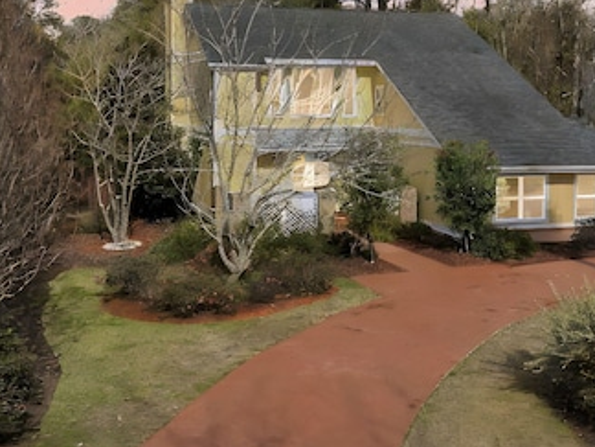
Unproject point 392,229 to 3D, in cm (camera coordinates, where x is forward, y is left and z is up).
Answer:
(2272, -276, -16)

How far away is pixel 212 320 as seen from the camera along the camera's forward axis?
47.7 ft

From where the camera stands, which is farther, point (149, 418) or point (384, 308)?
point (384, 308)

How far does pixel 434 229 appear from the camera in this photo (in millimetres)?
22712

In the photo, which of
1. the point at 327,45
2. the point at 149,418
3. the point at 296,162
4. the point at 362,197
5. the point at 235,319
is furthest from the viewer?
the point at 327,45

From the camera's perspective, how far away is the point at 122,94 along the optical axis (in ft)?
76.5

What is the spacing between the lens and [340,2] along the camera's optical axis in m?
46.3

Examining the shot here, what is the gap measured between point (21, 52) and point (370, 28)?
17.0m

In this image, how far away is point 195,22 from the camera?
25818 mm

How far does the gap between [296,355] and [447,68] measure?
17.2 meters

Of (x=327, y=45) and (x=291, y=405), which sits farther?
(x=327, y=45)

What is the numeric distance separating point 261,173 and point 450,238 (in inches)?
219

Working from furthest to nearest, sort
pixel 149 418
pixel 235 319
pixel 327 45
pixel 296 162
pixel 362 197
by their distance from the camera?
pixel 327 45, pixel 362 197, pixel 296 162, pixel 235 319, pixel 149 418

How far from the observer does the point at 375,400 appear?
10.1 metres

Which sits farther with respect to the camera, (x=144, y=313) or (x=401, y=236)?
(x=401, y=236)

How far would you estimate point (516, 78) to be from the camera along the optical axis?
89.0 feet

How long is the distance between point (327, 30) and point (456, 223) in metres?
10.0

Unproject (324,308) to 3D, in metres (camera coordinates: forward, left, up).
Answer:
(15.23, -0.53, -1.62)

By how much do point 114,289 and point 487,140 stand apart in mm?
11082

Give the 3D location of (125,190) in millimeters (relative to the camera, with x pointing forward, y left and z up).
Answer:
(23344, 4952, 975)

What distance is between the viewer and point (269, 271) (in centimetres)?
1644

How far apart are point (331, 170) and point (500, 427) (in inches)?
486

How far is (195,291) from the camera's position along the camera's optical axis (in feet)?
47.9
